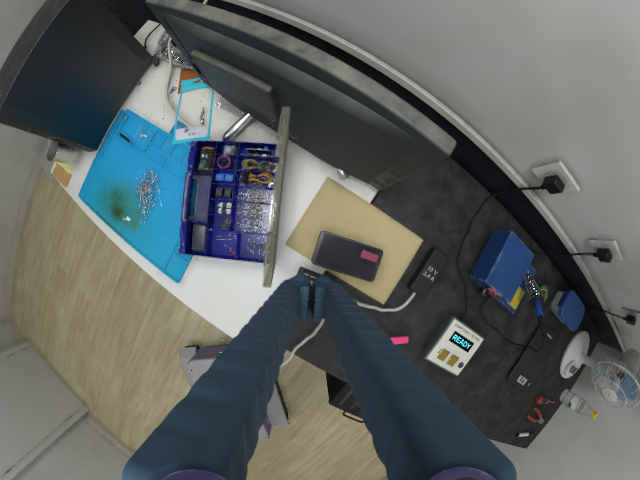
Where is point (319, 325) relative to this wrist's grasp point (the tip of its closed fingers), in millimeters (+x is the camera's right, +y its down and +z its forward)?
(9, 133, 296)

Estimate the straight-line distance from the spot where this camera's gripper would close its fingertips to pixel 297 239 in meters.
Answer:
0.298

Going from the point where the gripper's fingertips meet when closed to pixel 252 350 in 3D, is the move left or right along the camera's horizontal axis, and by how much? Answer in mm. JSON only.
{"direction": "left", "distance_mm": 20}

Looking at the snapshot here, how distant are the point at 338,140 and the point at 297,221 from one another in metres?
0.239

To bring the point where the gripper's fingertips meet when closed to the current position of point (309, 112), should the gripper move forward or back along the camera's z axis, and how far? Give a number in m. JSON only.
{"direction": "forward", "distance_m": 0.053}

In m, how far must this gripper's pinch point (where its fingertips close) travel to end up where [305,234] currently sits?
0.299

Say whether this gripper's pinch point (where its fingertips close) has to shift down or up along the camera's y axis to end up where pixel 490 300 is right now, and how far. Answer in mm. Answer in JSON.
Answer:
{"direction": "down", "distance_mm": 103}

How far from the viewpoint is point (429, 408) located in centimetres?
7.1

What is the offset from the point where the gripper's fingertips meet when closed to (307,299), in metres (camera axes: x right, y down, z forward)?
(-0.002, -0.005, -0.034)

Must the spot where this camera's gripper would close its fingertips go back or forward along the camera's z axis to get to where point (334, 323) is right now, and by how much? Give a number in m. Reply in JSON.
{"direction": "back", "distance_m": 0.099}

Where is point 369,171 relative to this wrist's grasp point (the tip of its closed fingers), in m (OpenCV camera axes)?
(0.100, -0.189, 0.169)

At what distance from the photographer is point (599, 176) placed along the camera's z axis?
0.891ft

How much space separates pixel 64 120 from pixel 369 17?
0.711 m

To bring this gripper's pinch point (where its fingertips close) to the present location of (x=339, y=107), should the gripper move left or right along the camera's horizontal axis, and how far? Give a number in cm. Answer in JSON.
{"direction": "right", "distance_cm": 3.3}

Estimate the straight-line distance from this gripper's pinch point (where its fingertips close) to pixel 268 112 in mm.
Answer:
315

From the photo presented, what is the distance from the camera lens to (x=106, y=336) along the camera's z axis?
131.0 centimetres

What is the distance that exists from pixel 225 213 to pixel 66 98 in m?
0.512

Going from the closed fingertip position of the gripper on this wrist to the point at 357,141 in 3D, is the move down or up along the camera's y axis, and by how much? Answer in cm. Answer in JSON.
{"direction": "up", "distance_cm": 20.4}

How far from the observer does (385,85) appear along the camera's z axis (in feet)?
1.688

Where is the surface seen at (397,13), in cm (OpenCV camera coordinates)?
(12.4, -36.3, 30.4)
